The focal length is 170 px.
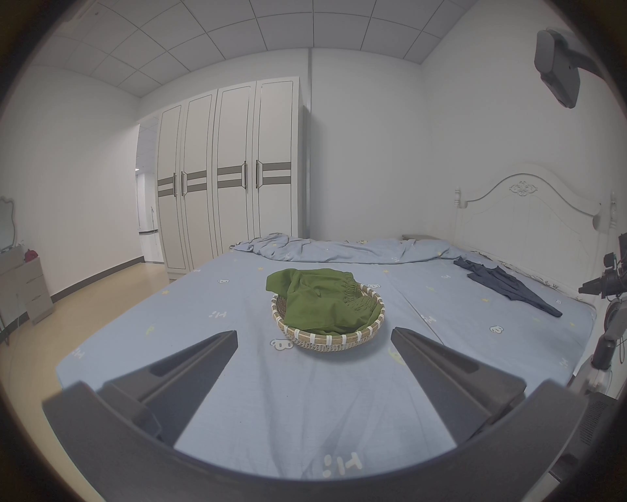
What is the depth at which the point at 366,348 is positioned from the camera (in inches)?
13.00

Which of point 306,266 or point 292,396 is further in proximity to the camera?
point 306,266

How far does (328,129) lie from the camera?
1.636 meters

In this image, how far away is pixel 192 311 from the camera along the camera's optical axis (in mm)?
427

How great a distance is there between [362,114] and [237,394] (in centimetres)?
236.8

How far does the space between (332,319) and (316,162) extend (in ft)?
5.916

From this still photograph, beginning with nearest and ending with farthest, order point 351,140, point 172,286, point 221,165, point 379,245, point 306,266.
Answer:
point 172,286 < point 306,266 < point 379,245 < point 221,165 < point 351,140

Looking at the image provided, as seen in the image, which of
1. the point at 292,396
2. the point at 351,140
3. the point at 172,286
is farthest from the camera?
the point at 351,140

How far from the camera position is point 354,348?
33.3cm

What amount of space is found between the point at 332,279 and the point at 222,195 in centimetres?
137.8

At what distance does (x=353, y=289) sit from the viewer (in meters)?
0.451

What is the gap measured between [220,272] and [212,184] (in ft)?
3.419

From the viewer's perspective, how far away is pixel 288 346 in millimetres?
337

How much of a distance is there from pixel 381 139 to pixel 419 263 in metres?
1.559

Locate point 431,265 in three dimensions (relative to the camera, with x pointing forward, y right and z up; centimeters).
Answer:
(84.2, 67.3, -8.4)

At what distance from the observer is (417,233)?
1.901 m

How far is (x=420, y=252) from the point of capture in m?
0.957

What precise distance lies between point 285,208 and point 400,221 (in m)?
1.372

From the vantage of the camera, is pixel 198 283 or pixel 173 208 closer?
pixel 198 283

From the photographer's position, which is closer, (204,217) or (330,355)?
(330,355)

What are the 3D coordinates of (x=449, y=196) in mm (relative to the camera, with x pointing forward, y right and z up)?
(1422, 1427, 569)

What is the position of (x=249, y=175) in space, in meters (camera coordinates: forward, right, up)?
(1.318, -0.542, 0.646)

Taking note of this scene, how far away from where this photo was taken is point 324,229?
1.948 meters
